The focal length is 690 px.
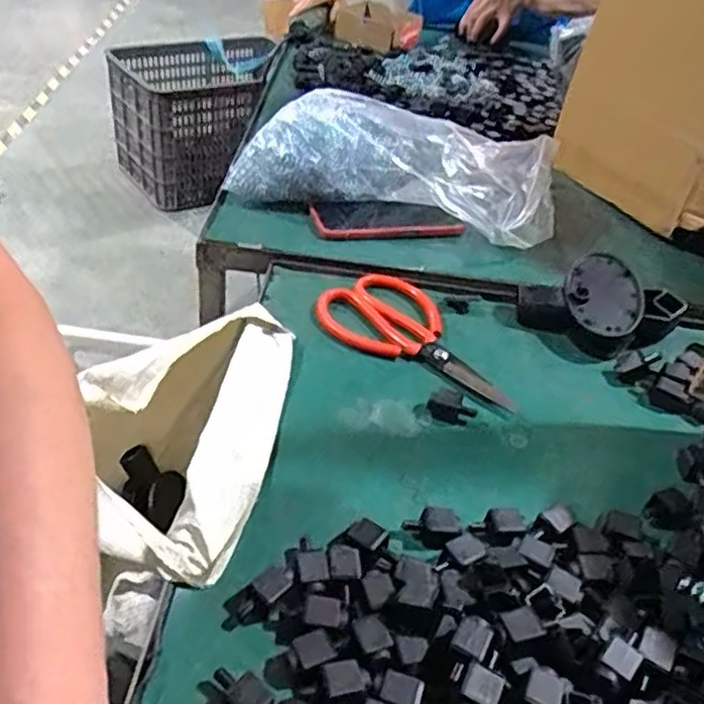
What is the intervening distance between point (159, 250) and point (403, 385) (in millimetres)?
1503

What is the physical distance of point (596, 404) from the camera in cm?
57.2

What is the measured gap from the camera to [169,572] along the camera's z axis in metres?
0.395

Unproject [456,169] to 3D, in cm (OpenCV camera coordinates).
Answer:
(10.8, -18.9, 72.1)

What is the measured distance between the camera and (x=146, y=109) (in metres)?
1.888

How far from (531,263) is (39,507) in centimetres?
55.2

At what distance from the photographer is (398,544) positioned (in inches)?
17.26

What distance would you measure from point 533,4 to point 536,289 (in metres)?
0.807

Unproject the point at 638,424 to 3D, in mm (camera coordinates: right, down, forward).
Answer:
(227, 57, 557)

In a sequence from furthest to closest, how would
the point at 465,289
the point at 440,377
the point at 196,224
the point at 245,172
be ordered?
the point at 196,224, the point at 245,172, the point at 465,289, the point at 440,377

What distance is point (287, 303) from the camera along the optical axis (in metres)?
0.604

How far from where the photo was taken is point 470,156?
744mm

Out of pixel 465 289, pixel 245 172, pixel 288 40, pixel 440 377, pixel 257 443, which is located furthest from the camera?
pixel 288 40

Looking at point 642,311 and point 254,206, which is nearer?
point 642,311

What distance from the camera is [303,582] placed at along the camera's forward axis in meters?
0.396

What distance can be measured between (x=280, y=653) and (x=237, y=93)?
1.909m

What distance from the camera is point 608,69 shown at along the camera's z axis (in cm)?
100.5

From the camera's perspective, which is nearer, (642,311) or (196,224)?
(642,311)

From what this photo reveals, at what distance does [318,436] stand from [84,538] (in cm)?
23.3

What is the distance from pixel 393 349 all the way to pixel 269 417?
129mm

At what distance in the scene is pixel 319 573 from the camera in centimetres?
40.0

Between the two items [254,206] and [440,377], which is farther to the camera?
[254,206]

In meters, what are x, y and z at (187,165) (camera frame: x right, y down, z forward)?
(-0.476, -0.537, 1.983)
